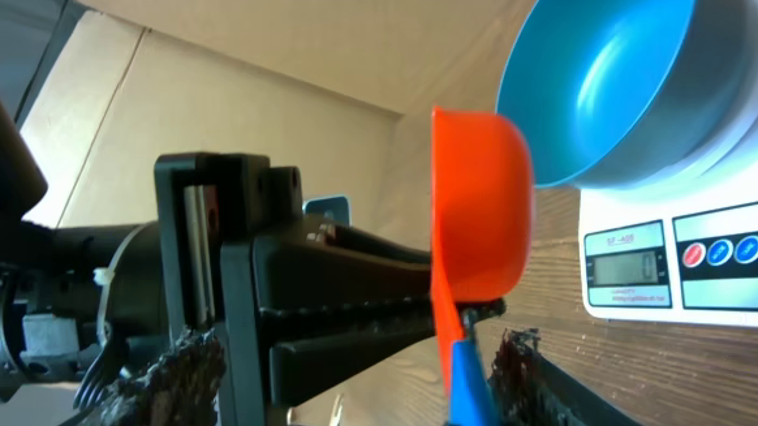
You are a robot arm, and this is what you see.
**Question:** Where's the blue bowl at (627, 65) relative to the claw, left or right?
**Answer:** right

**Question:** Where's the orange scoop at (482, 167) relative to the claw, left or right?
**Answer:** right

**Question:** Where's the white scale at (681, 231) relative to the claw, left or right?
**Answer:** right

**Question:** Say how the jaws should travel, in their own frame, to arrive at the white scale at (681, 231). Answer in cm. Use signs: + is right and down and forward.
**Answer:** [19.4, 5.1, 15.5]

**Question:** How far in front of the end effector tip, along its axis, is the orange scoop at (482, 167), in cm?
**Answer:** 2.7

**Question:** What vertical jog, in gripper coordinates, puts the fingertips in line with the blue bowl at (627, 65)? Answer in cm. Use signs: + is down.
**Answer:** -3.5

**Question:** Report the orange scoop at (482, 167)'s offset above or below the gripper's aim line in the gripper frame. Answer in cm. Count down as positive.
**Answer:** -3.6

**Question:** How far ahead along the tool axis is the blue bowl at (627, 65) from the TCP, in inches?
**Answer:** 9.7

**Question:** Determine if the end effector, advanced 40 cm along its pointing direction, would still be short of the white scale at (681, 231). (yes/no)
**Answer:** no

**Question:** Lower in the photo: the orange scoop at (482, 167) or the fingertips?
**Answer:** the fingertips

